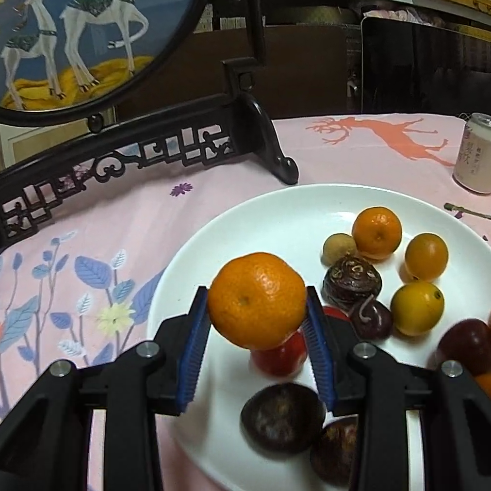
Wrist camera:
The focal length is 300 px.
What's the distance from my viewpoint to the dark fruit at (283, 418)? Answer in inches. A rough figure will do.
~5 in
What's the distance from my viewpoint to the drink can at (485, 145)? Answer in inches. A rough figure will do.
~10 in
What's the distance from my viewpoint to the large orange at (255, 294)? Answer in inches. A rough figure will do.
~4 in
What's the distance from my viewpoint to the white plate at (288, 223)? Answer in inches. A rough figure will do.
~10 in
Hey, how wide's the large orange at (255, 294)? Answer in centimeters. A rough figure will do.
~4 cm
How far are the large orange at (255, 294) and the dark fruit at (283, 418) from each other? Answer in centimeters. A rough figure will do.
~7 cm
